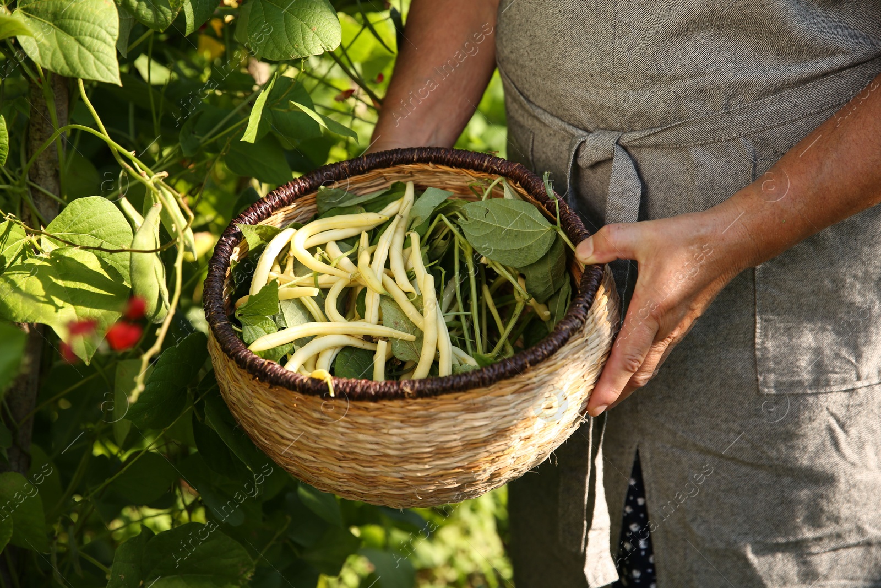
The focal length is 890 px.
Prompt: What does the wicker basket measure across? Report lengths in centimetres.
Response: 27.8 cm

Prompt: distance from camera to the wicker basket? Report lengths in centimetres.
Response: 61.6 cm

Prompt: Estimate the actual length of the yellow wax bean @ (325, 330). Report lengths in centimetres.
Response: 13.1 cm

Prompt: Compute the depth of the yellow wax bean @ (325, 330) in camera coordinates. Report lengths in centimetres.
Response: 70.9 cm

